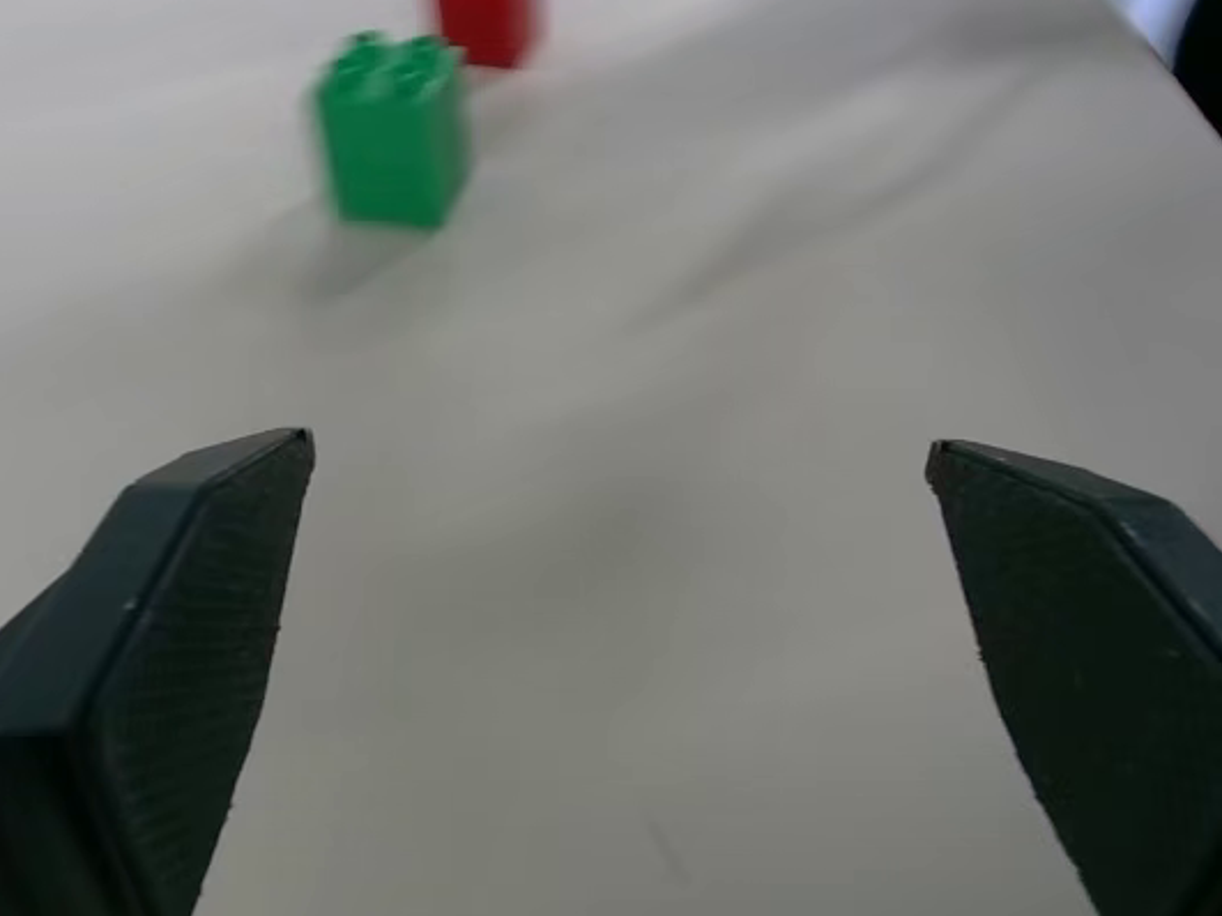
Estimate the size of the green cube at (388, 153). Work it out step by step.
Actual size ~ 4.8 cm
Edge pixels: (388, 42), (388, 222)
Size in the image = 222 - 42 = 180 px
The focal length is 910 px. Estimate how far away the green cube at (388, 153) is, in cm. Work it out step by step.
Depth = focal length * actual size / size in the image = 910 * 4.8 / 180 = 24.3 cm
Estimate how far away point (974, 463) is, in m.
0.09
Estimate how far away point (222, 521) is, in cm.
7.6
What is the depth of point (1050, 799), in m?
0.08
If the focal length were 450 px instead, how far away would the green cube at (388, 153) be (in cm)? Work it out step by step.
Depth = focal length * actual size / size in the image = 450 * 4.8 / 180 = 12.0 cm
